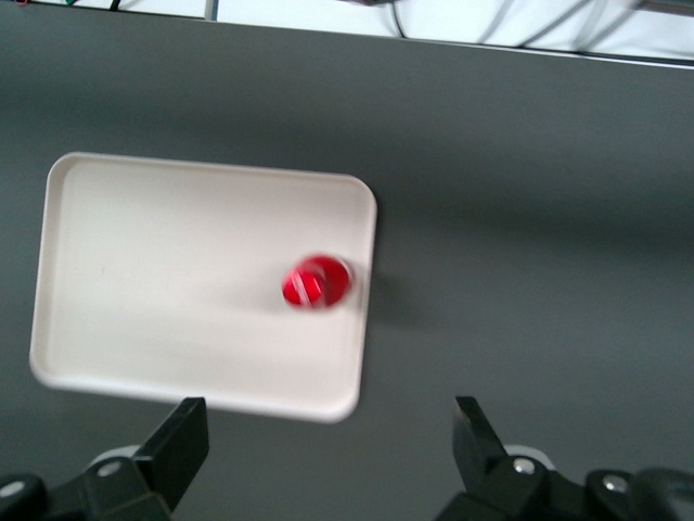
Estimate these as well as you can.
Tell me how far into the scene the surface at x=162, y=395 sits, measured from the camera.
46.9 cm from the camera.
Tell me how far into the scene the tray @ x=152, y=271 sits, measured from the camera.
47.2 cm from the camera.
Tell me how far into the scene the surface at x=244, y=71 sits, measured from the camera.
47.0 cm from the camera.
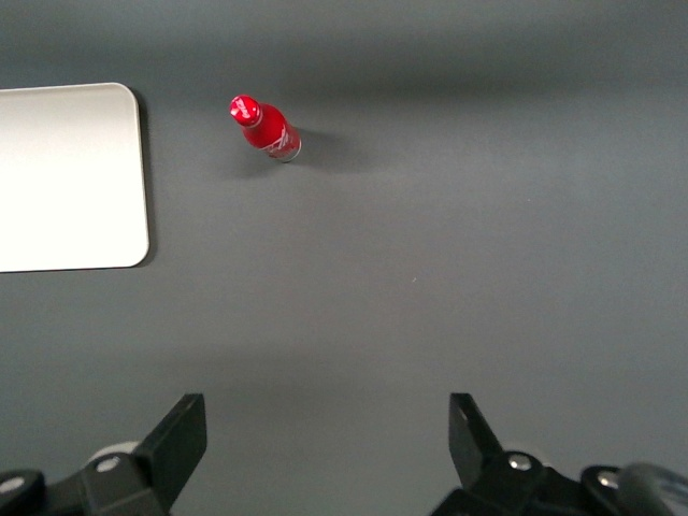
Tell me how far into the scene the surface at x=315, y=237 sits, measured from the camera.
59.5 cm from the camera.
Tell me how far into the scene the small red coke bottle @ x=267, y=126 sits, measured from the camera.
44.1 cm from the camera.
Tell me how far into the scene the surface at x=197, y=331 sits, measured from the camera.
61.1 cm from the camera.
